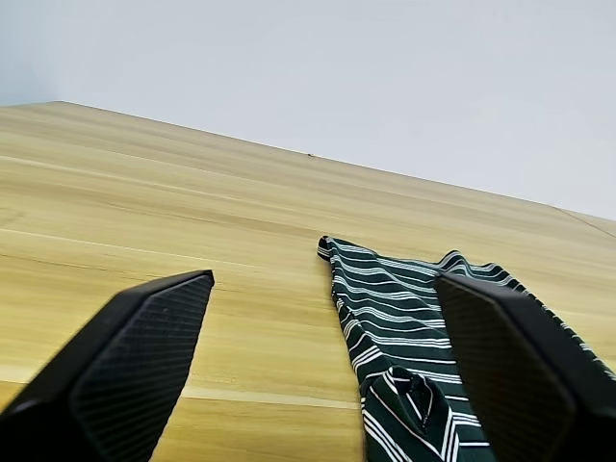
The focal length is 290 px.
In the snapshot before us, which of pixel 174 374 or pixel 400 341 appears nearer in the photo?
pixel 174 374

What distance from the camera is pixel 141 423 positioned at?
0.207 feet

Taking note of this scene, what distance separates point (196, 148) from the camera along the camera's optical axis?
62.5cm

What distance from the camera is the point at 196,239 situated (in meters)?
0.339

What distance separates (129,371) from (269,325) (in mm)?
201

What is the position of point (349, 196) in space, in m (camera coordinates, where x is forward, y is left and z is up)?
(0.593, -0.076, 0.107)

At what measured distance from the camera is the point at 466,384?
77 millimetres

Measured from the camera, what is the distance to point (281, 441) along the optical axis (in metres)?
0.179

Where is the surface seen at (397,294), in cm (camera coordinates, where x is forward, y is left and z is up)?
(32.7, -9.6, -5.1)

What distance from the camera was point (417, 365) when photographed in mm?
249

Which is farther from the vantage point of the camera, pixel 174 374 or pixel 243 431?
pixel 243 431

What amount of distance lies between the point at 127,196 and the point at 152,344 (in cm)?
39.0

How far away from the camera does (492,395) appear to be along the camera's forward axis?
6.6 centimetres

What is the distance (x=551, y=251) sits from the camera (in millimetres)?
589

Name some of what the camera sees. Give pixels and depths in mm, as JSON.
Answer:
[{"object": "T-shirt", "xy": [405, 309], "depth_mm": 309}]

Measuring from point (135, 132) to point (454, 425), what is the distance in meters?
0.744

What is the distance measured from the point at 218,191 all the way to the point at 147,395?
1.430 feet

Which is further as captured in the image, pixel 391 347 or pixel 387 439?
pixel 391 347
